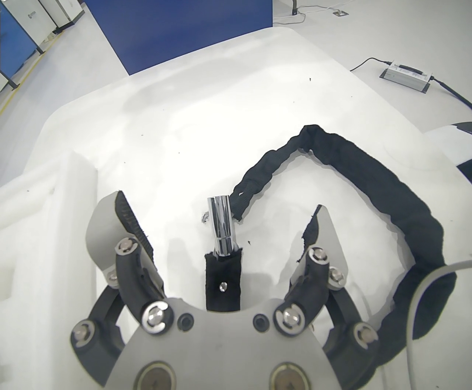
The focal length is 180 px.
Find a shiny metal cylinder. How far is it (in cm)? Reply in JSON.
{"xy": [218, 205], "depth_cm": 14.1}
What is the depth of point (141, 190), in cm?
22.8
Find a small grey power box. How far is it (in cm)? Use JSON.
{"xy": [397, 75], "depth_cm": 101.7}
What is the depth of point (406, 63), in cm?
113.0
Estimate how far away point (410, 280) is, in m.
0.119
